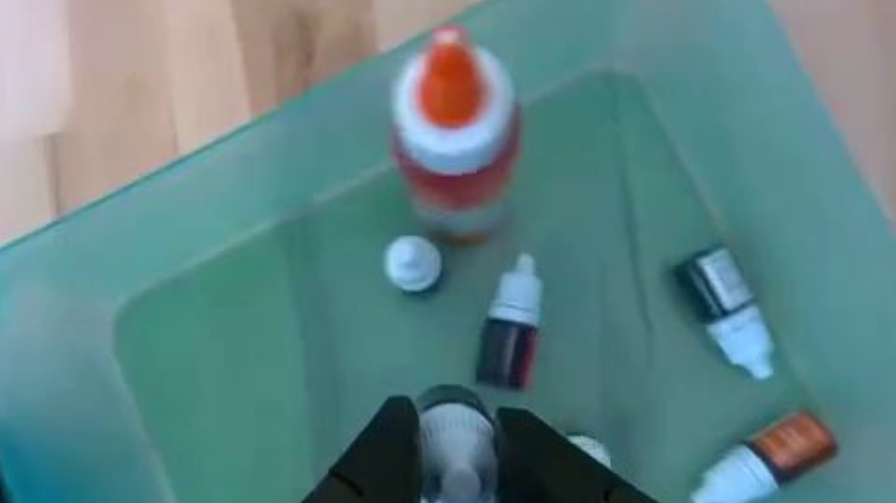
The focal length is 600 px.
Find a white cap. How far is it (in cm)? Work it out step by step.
Pixel: (412, 255)
Edges: (384, 263), (440, 263)
Size in pixels = 440 - 384 = 56 px
Physical size ≈ 2.1 cm
Depth = focal length × physical size / size in pixels = 600 × 2.1 / 56 = 22.5 cm
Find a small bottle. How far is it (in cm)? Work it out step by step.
Pixel: (793, 446)
Edges: (746, 442), (775, 490)
Size in pixels = √((775 - 746)² + (490 - 442)²) = 56 px
Physical size ≈ 1.8 cm
Depth = focal length × physical size / size in pixels = 600 × 1.8 / 56 = 19.3 cm
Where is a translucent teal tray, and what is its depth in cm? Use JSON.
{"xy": [186, 335], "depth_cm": 24.5}
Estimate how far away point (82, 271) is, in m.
0.252
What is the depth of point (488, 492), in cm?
9.9
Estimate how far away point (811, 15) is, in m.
0.229
